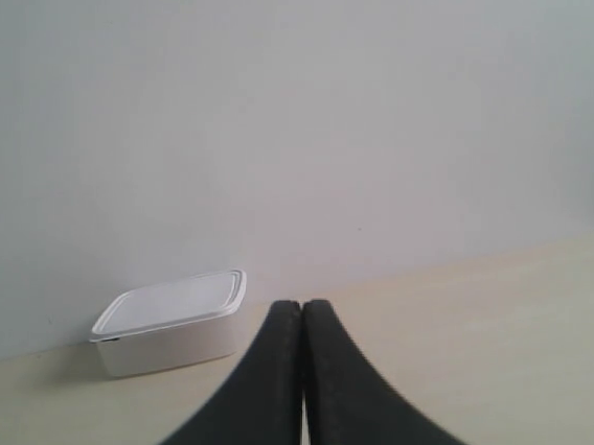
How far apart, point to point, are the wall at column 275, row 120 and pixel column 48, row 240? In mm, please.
Roughly 357 millimetres

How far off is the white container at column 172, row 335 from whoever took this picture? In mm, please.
Roughly 633 millimetres

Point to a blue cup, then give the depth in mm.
Not in frame

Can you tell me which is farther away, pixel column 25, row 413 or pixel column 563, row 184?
Pixel column 563, row 184

